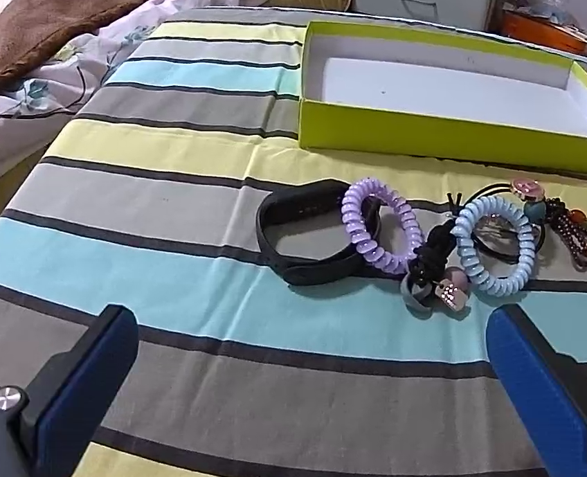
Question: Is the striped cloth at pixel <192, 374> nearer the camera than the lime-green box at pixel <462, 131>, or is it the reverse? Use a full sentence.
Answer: When the striped cloth at pixel <192, 374> and the lime-green box at pixel <462, 131> are compared by distance to the camera, the closer is the striped cloth.

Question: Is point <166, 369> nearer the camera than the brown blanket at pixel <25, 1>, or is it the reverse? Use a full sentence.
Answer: When point <166, 369> and the brown blanket at pixel <25, 1> are compared by distance to the camera, the closer is point <166, 369>.

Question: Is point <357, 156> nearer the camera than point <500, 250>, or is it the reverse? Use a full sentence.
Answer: When point <357, 156> and point <500, 250> are compared by distance to the camera, the closer is point <500, 250>.

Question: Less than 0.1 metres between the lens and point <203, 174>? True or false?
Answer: False

